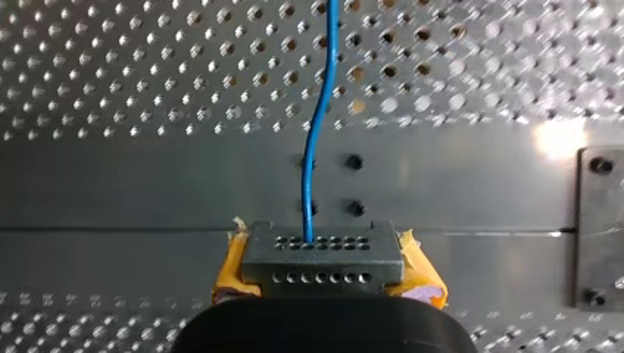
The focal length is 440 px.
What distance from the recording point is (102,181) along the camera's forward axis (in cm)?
31.2

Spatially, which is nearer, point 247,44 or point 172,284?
point 247,44

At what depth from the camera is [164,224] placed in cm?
30.9

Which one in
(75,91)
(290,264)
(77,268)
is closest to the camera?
(290,264)

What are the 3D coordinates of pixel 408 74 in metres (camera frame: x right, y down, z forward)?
(0.056, -0.069, 0.265)

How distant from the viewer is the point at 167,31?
11.25 inches

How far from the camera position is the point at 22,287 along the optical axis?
33.9 centimetres

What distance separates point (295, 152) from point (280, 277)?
0.178m

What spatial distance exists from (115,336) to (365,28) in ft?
0.920

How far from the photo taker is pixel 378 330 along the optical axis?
7.6 cm

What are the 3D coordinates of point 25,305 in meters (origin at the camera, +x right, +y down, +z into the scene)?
(-0.221, 0.089, 0.341)

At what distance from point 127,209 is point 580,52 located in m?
0.301

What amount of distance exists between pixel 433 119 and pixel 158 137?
7.08 inches

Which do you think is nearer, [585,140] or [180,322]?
[585,140]

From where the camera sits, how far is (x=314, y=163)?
0.922ft

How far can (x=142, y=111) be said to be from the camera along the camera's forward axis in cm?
29.8

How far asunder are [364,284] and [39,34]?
30.3cm

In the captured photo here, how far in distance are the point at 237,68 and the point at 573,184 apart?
214 millimetres

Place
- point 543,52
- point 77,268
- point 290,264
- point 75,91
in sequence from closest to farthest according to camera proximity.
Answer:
point 290,264 < point 543,52 < point 75,91 < point 77,268

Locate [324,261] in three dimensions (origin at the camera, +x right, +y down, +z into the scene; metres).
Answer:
(0.003, 0.018, 0.112)

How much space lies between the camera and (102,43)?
0.295 m

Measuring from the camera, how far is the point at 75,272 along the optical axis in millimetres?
328

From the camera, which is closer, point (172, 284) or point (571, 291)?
point (571, 291)
